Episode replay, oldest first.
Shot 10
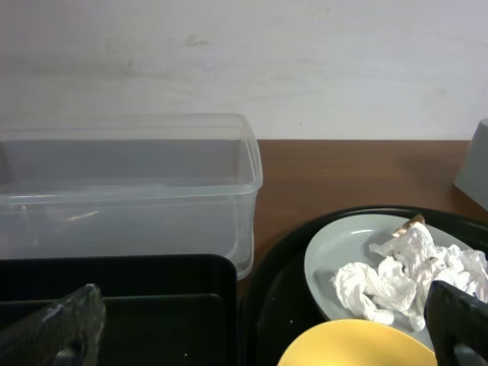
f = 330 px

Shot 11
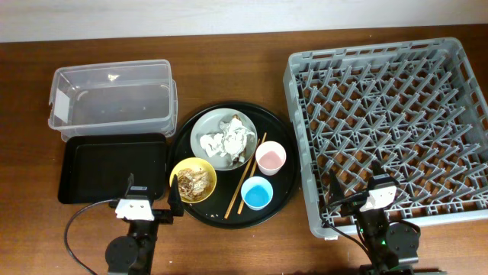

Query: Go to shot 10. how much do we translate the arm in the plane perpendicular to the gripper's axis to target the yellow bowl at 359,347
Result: 6.5 centimeters right, 13.2 centimeters down
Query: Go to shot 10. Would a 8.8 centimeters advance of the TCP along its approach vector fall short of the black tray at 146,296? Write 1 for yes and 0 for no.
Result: 1
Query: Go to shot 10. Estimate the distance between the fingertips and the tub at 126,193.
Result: 19.9 centimeters
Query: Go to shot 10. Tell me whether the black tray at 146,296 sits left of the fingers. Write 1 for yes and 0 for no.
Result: 1
